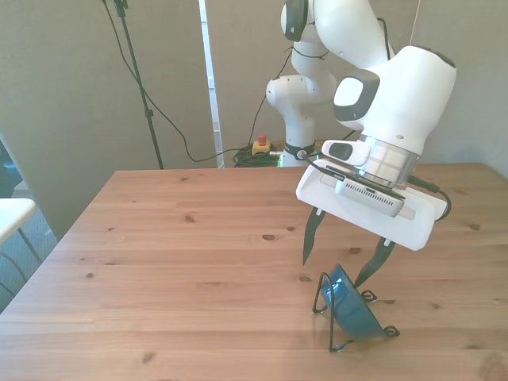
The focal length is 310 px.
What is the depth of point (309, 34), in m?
0.759
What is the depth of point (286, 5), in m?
0.737
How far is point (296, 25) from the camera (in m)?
0.736
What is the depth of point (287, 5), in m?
0.734
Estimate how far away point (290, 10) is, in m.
0.728
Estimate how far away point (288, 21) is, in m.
0.740
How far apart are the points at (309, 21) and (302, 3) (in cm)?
4.3
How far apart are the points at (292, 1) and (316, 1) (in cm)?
11.3
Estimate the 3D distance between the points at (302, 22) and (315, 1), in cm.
9.8
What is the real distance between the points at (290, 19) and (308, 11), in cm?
4.5
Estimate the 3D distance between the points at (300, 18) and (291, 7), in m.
0.036
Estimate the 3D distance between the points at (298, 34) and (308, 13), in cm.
5.1
